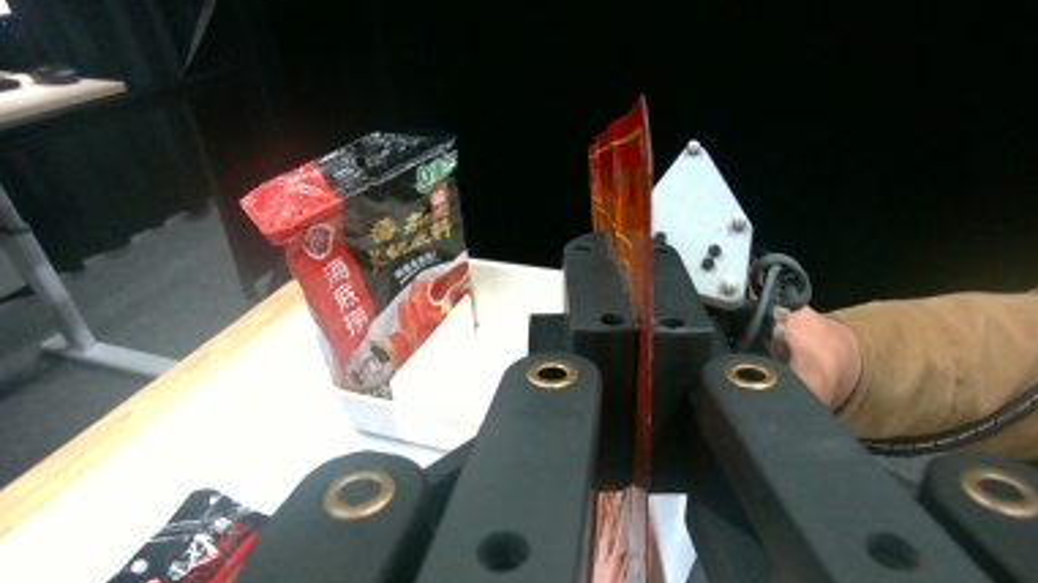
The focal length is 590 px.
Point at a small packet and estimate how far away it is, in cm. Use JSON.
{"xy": [358, 213], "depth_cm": 39.4}
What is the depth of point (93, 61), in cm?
193.8
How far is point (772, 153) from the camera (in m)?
0.812
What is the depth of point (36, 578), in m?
0.371
